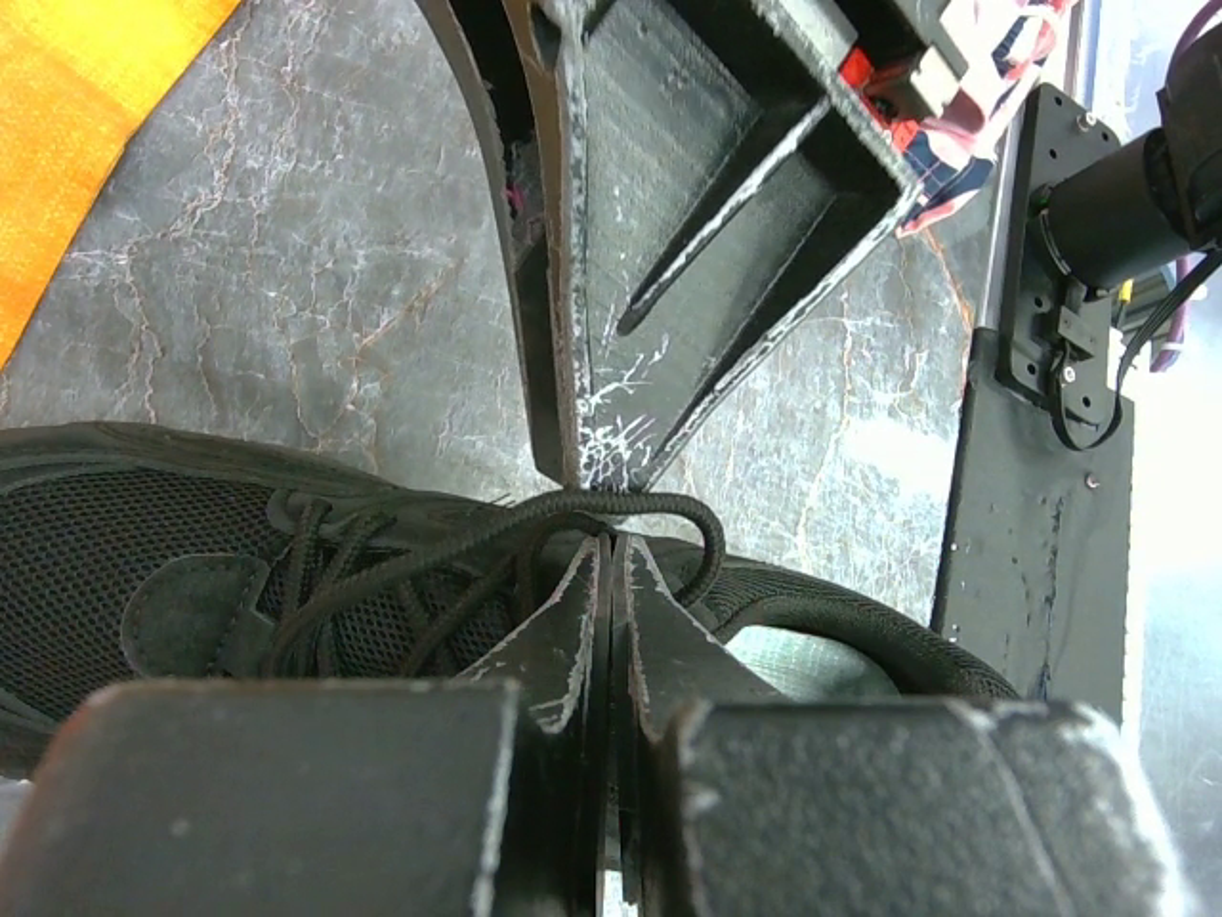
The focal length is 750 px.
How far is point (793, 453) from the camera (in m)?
0.310
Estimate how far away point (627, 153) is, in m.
0.119
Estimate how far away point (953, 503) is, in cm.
34.2
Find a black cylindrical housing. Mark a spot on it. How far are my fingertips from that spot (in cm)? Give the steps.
Where the fingertips would meet: pixel (613, 555), depth ≈ 14.9 cm
Black cylindrical housing: pixel (1110, 218), depth ≈ 35.8 cm
Forward = object depth − fingertip depth = 35.8 − 14.9 = 20.9 cm
Right of the fingertips ≈ 23.8 cm
Down from the fingertips ≈ -13.6 cm
Distance = √(forward² + right² + down²) = √(20.9² + 23.8² + (-13.6)²) = 34.5 cm
